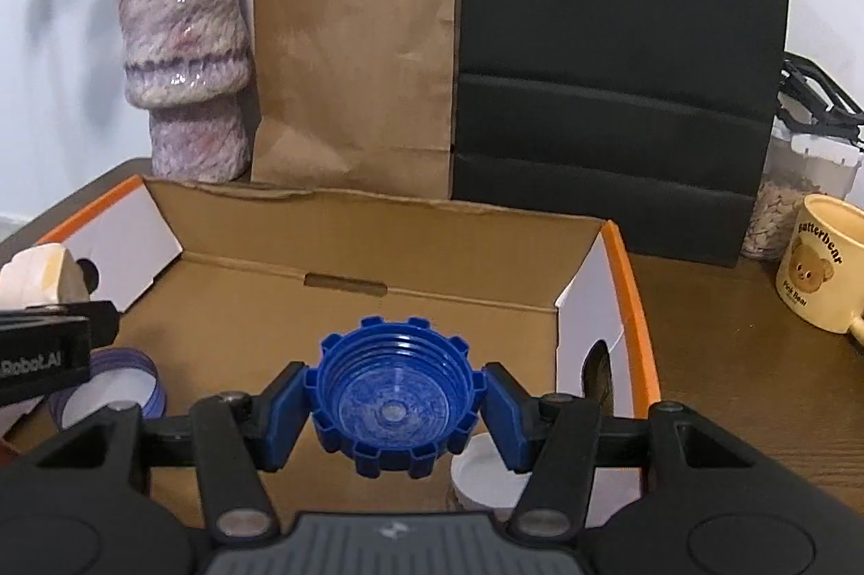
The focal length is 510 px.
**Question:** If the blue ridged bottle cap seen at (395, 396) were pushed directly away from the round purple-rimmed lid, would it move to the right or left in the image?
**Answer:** Right.

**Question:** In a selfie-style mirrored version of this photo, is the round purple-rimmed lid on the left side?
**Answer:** No.

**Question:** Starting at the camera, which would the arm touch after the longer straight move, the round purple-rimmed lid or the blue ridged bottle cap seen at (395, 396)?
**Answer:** The round purple-rimmed lid.

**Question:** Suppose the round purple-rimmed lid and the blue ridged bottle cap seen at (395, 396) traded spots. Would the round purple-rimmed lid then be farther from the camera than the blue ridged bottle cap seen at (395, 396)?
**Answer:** No.

